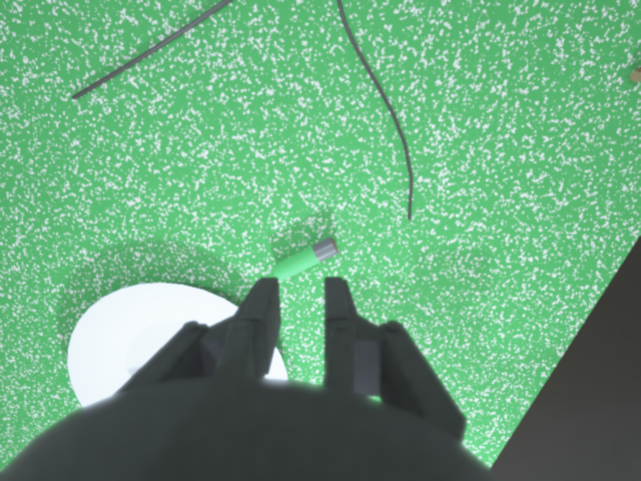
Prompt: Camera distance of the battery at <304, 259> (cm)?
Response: I'd estimate 26.9 centimetres.

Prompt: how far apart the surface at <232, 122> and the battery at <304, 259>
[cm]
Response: Looks like 14.1 centimetres.

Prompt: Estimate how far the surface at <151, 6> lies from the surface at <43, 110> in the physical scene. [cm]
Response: Around 13.9 centimetres, point to point.

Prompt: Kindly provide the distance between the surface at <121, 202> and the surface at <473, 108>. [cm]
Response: 34.2 centimetres

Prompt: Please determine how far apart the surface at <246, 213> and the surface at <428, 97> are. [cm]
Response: ~19.6 centimetres

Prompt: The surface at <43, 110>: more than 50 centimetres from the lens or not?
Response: No.

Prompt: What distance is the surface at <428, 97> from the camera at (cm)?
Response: About 24.3 centimetres.

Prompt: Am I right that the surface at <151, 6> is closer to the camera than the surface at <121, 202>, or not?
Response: Yes.

